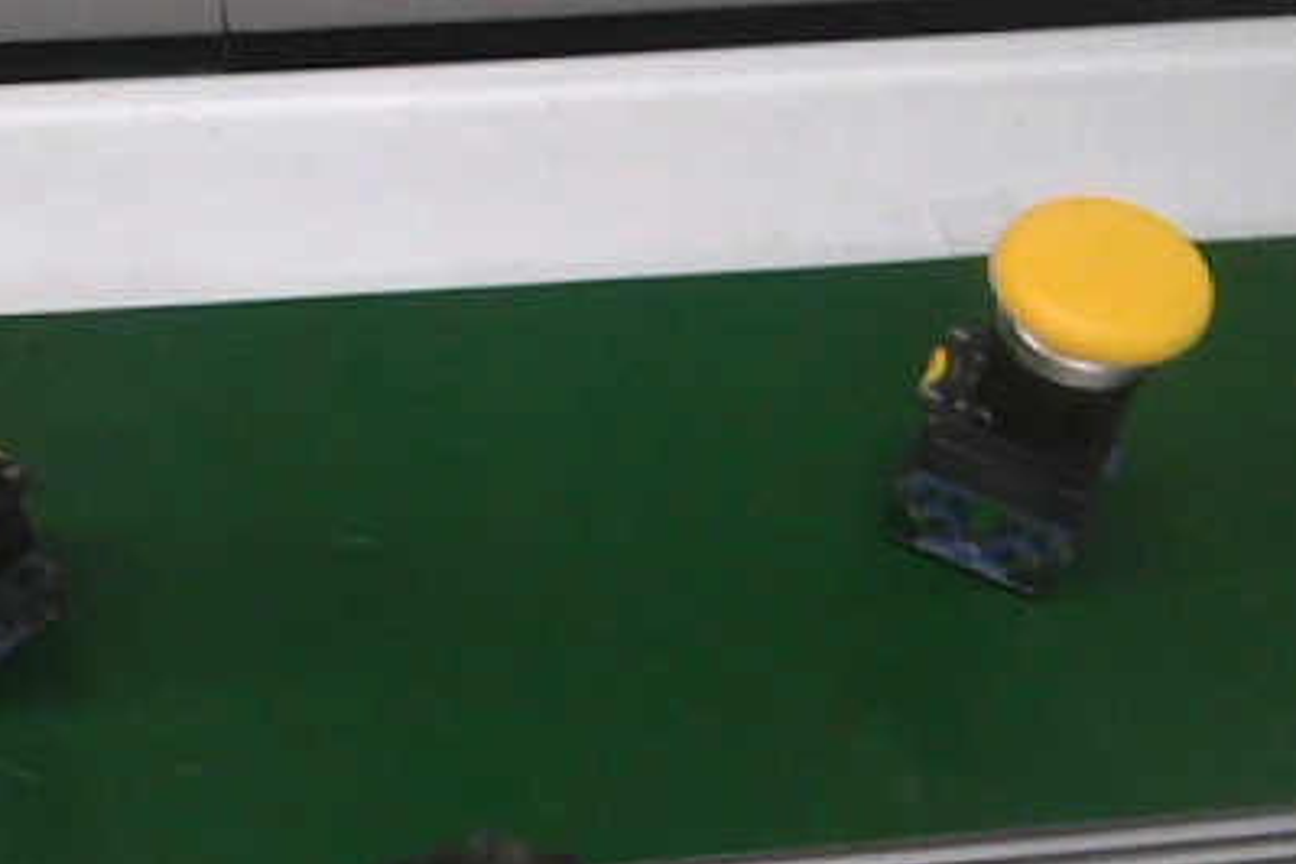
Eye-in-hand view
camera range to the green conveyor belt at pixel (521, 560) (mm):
331
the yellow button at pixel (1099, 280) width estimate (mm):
37
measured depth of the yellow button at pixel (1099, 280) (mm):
283
